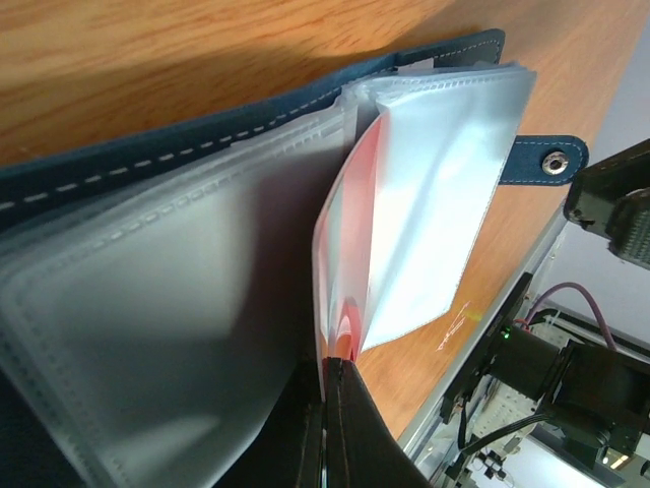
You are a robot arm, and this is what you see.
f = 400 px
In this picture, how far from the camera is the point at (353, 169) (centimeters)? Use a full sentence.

The depth of the point at (353, 169) is 8.0 centimeters.

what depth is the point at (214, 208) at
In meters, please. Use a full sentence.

The camera sees the point at (214, 208) at a depth of 0.060 meters.

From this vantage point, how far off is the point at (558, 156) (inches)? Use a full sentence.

The distance from the camera to the point at (558, 156) is 5.2 inches.

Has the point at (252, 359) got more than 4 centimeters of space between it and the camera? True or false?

True.

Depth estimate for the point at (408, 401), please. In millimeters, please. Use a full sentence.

The estimated depth of the point at (408, 401) from the camera is 271 millimeters.

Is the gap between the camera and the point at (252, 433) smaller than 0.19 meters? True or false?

True.

